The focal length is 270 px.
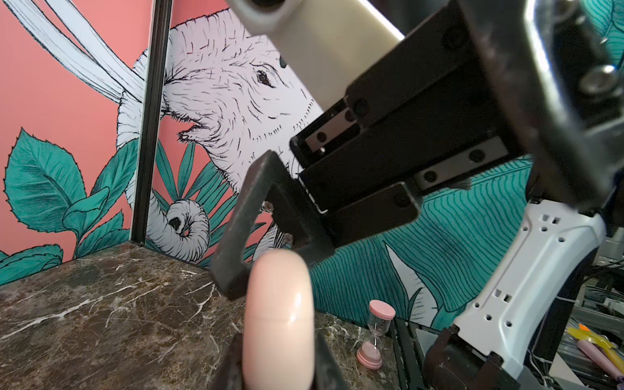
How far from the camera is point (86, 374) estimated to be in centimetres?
32.9

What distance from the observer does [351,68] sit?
13.3 cm

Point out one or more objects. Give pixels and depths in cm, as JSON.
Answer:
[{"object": "marble table", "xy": [64, 335], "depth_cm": 37.2}, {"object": "pink hourglass", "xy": [374, 335], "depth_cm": 50.8}, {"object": "pale pink round charging case", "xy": [280, 314], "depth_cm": 7.3}]

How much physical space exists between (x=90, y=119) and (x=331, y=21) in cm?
69.4

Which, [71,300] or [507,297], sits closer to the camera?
[507,297]

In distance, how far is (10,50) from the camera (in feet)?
1.33

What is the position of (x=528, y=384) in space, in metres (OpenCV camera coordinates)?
(0.401, 0.336, 0.580)

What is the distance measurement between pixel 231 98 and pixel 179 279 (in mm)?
442

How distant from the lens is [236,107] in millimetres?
692

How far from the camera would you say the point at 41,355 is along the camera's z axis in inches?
13.04

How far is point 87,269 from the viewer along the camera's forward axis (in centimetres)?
53.2

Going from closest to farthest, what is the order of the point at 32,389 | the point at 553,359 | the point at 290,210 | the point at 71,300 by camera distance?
the point at 290,210 → the point at 32,389 → the point at 71,300 → the point at 553,359

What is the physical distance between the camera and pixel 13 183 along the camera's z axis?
0.44 meters

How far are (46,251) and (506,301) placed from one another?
2.706ft

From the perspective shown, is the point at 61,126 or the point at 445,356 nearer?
the point at 445,356

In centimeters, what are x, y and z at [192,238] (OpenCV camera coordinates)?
(-35.5, 11.9, 75.7)

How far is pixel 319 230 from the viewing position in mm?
156

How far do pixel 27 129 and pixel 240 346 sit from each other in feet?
2.16
